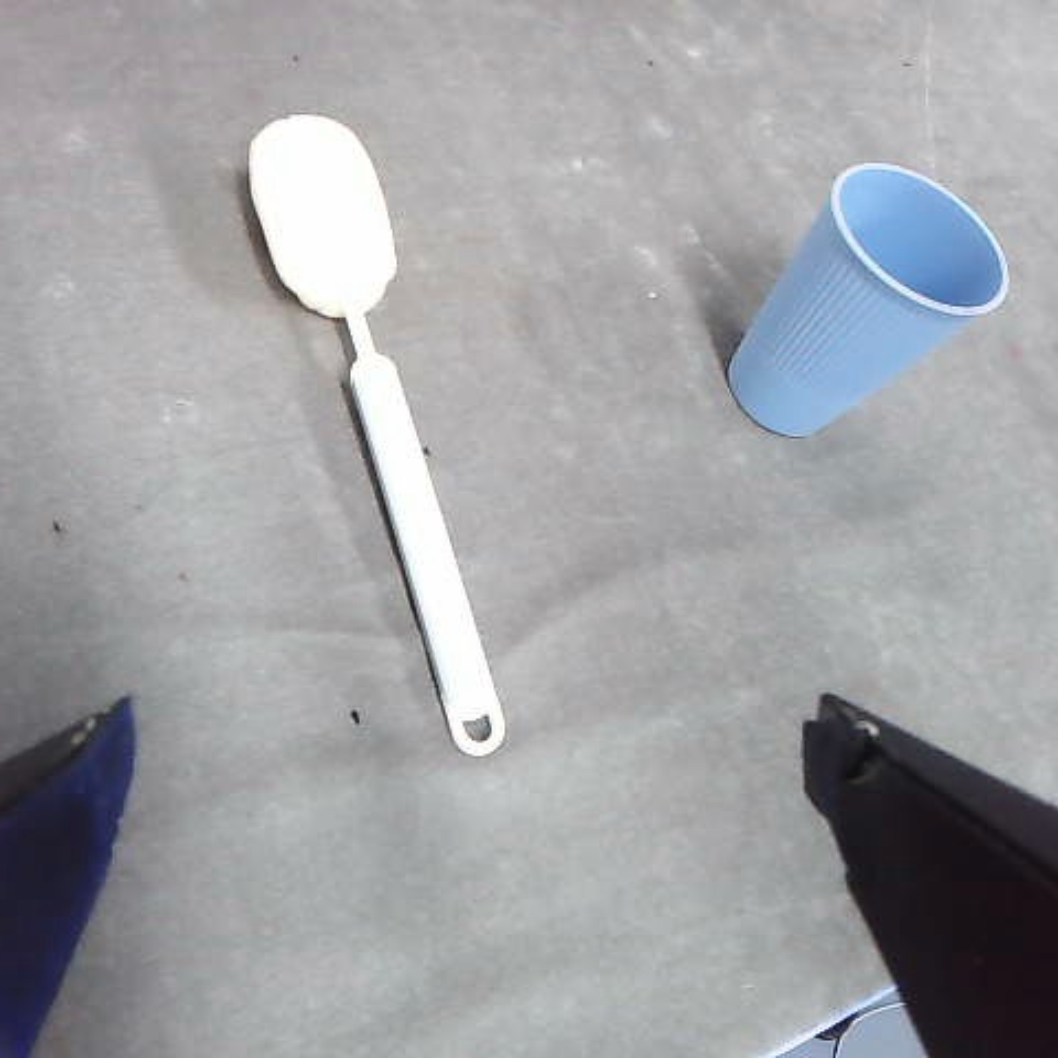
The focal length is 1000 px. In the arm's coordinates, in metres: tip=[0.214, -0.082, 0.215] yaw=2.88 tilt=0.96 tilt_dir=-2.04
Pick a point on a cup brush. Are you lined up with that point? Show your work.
Cup brush: pixel (395, 441)
Going straight down, the gripper lands at: (280, 985)
Gap right in the image ≈ 0.021 m
Gap up in the image ≈ 0.191 m
Image right, in the arm's axes = (cos(yaw), sin(yaw)) = (cos(2.88), sin(2.88)) = (-0.966, 0.259)
Image up, in the arm's axes = (-sin(yaw), cos(yaw)) = (-0.259, -0.966)
Move = gap right × image right + gap up × image up = 0.021 × (-0.966, 0.259) + 0.191 × (-0.259, -0.966) = (-0.070, -0.179) m
Goal = tip + move = (0.214, -0.082) + (-0.070, -0.179) = (0.144, -0.261) m
Distance to move = √((-0.070)² + (-0.179)²) = 0.192 m
Lined up (within 0.02 m)? 0.192 ≥ 0.02, so no
